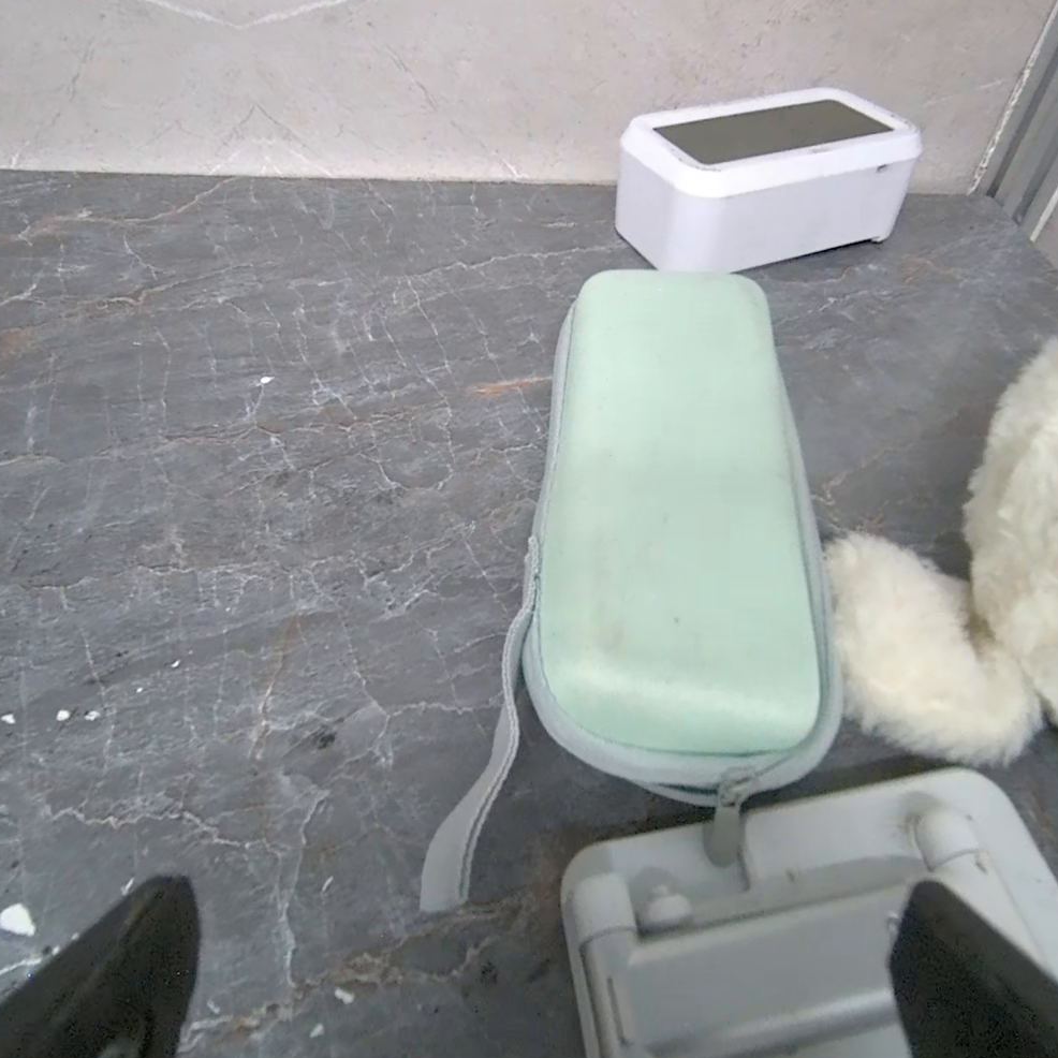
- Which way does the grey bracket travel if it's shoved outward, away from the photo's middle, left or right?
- right
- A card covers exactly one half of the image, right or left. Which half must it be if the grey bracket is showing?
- left
